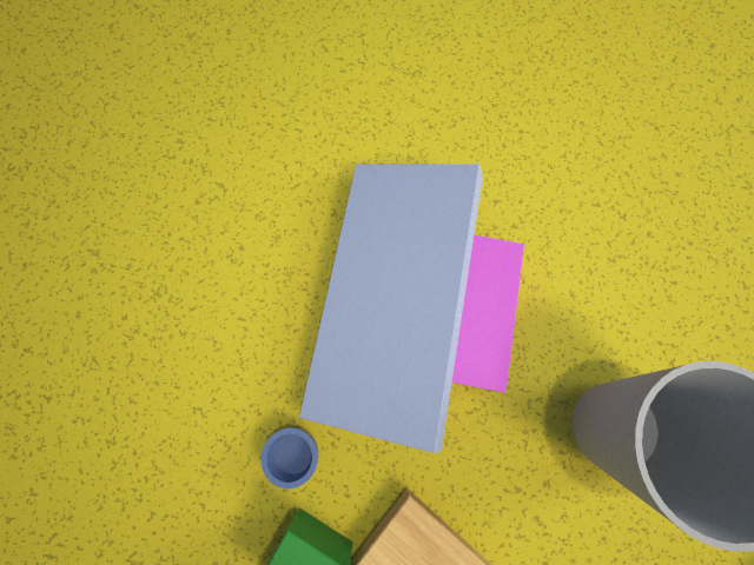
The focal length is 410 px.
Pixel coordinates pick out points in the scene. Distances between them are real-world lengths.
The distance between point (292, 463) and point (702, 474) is 9 inches.
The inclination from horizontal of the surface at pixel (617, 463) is 82 deg.
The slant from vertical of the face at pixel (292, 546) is 90 deg.
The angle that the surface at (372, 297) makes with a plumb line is 70 deg.
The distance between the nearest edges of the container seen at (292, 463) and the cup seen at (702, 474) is 6 inches.
